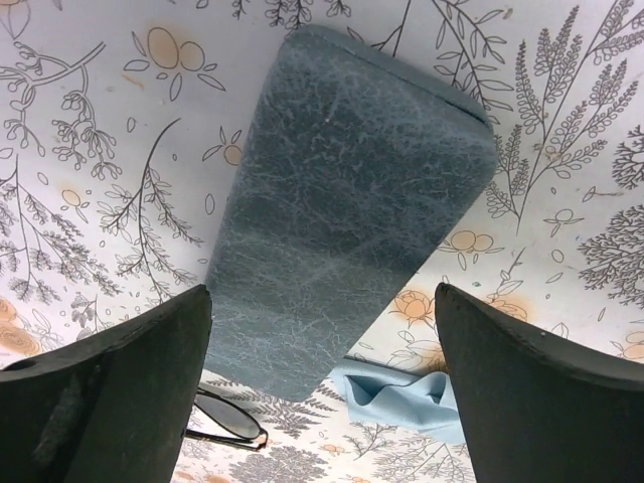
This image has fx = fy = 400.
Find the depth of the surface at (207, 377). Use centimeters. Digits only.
27.1

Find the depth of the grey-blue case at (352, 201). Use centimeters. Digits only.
11.4

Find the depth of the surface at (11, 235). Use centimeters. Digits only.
20.9

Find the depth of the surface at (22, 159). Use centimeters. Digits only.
17.2

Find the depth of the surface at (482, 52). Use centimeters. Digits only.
11.5

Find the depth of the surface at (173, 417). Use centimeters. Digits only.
11.2

